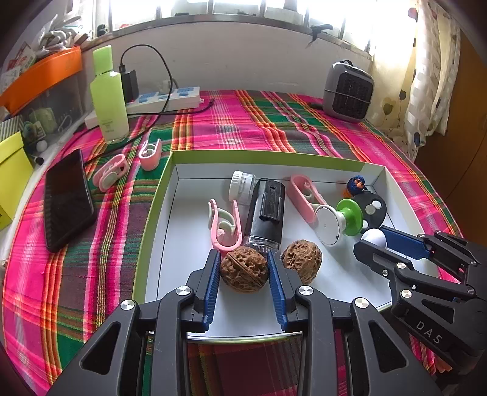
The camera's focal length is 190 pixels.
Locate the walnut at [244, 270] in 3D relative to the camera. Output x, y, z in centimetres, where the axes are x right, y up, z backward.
(0.0, -3.6, -10.4)
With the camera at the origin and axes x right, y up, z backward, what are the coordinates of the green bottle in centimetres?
(-18.6, 15.6, -17.0)
